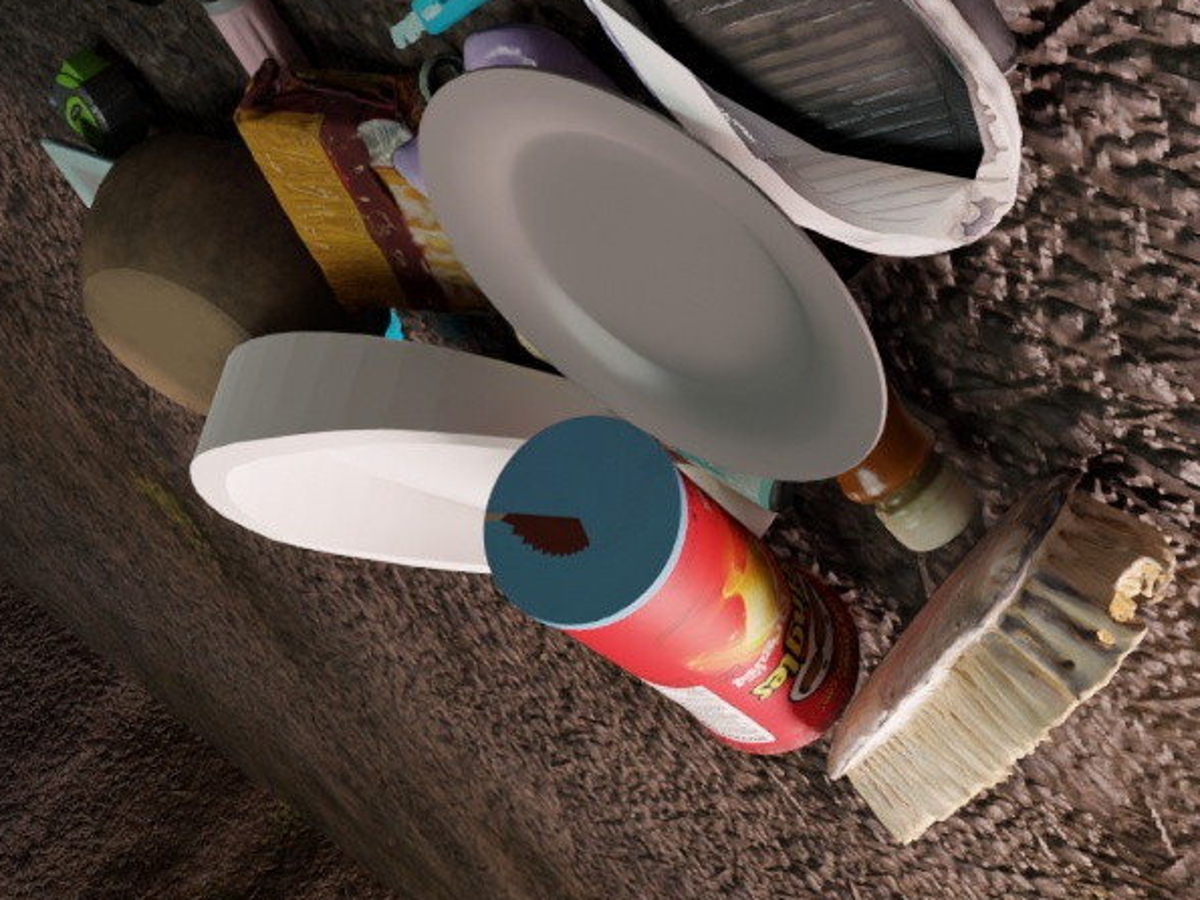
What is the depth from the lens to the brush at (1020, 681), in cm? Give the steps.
Edge pixels: (1132, 515), (873, 814)
True size across the view ≈ 15.0 cm
Apparent size = √((1132 − 873)² + (814 − 515)²) = 396 px
Focal length ≈ 1850 px
Distance = focal length × true size ÷ apparent size = 1850 × 15.0 ÷ 396 = 70.1 cm
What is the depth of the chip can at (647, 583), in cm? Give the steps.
Edge pixels: (502, 467), (851, 695)
True size across the view ≈ 17.2 cm
Apparent size = √((851 − 502)² + (695 − 467)²) = 417 px
Distance = focal length × true size ÷ apparent size = 1850 × 17.2 ÷ 417 = 76.3 cm
